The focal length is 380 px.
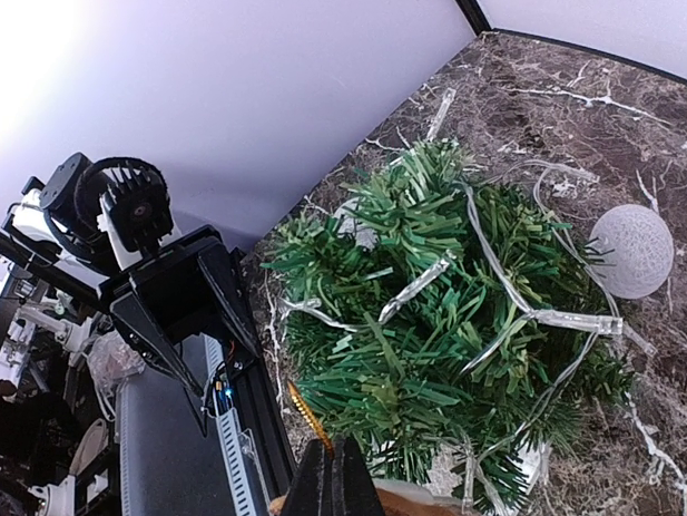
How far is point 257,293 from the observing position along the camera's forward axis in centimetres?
66.4

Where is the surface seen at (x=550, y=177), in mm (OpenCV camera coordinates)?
(251, -97, 409)

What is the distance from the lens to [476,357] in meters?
0.121

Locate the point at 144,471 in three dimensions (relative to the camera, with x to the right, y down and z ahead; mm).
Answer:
(-396, 429, 609)

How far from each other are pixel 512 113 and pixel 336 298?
0.493 meters

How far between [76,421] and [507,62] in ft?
10.887

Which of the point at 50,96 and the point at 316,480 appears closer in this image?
the point at 316,480

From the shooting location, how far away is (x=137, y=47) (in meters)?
0.505

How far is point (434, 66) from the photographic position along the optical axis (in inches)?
28.15

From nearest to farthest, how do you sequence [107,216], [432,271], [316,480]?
[316,480]
[432,271]
[107,216]

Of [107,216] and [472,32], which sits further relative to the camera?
[472,32]

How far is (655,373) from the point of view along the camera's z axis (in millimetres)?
242

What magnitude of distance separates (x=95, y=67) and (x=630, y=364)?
820 mm

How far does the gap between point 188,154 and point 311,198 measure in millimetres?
246

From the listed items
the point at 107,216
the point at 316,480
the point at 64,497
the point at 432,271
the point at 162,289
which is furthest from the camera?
the point at 64,497

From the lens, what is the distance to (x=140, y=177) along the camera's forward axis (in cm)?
18.2

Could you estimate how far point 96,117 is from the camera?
539 mm

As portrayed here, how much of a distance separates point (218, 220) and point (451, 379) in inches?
27.10

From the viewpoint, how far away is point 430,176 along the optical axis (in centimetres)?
13.6

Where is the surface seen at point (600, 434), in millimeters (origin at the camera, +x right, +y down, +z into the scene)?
(219, 148, 250)

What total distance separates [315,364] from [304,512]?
0.105 m

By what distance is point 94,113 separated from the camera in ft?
1.748

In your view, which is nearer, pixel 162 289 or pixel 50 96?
pixel 162 289
